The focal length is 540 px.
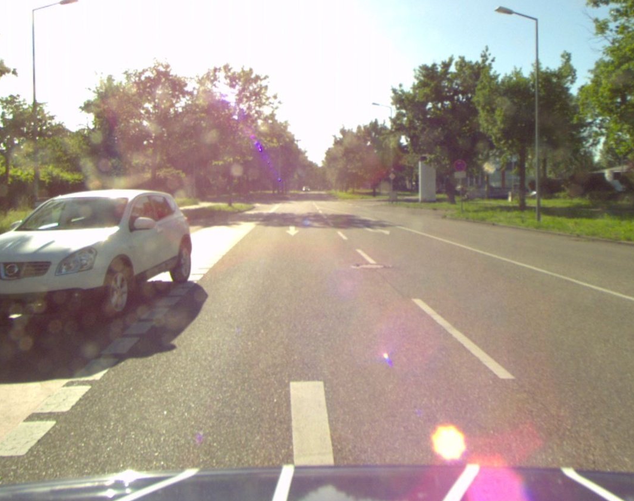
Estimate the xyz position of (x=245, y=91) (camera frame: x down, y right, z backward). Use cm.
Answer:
(-1130, -514, -3762)

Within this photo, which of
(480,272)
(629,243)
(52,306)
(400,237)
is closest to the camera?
(52,306)

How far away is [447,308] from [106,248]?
14.8 ft

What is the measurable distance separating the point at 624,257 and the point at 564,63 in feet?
52.8

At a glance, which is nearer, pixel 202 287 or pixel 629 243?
pixel 202 287

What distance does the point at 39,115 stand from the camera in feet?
72.1

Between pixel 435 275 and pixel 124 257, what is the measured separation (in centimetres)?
583

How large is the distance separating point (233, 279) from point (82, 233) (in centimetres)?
291

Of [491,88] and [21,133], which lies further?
[491,88]

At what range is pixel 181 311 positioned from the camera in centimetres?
764

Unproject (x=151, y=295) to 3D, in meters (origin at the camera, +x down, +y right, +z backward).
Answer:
(0.71, -2.68, -8.78)

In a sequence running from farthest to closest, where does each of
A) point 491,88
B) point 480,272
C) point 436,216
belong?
1. point 436,216
2. point 491,88
3. point 480,272

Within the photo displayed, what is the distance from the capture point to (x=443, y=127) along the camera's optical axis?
3763 cm

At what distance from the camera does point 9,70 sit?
1472cm

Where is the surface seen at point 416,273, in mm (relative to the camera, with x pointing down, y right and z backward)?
(408, 1867, -10644)

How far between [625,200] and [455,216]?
13625mm

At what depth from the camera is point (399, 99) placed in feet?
123

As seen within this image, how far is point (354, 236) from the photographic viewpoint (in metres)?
18.6

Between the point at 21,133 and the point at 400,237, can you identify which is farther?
the point at 21,133

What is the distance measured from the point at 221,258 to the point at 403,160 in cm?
6581

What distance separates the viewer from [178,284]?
8939mm

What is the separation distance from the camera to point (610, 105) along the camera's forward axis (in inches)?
660

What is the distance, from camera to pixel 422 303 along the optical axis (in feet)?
25.9
